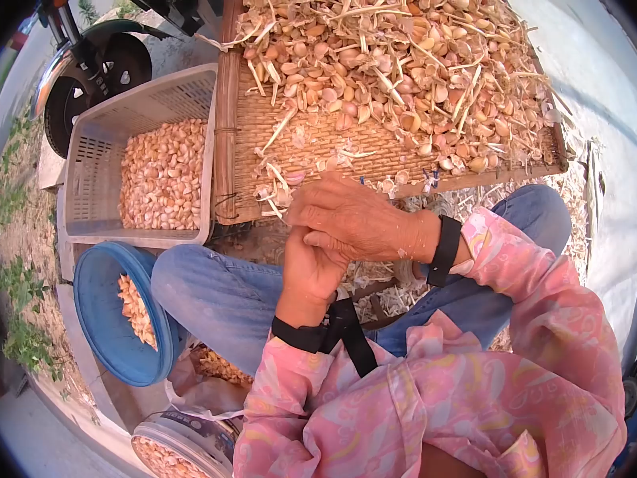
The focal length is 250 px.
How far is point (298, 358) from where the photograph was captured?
26.0 cm

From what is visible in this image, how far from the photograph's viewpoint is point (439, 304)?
0.335 m

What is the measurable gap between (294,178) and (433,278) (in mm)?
230

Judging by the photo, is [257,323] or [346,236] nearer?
[346,236]

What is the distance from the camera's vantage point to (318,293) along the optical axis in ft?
0.882

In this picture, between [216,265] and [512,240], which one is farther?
[216,265]

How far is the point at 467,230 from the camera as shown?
0.227 m

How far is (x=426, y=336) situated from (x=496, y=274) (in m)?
0.121

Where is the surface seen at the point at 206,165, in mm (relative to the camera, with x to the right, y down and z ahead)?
(-188, -124, 367)

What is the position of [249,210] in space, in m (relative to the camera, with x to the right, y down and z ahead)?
(-0.103, -0.042, 0.356)

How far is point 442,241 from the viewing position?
0.740ft

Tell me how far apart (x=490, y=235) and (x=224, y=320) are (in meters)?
0.362

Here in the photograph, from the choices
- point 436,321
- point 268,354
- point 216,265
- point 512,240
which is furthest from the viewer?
point 216,265

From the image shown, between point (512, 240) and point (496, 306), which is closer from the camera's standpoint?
point (512, 240)

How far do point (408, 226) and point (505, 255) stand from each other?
115 millimetres

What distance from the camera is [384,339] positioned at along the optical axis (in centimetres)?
33.7

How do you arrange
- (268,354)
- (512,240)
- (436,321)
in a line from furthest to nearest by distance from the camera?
(436,321)
(268,354)
(512,240)

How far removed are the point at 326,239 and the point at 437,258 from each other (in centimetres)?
11.6

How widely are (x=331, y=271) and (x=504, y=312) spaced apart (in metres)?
0.269

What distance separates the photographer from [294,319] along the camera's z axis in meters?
0.265

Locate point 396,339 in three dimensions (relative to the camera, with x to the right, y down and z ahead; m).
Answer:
(0.115, 0.147, 0.325)

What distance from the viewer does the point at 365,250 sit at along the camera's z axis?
236mm

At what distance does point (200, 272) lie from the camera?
13.24 inches
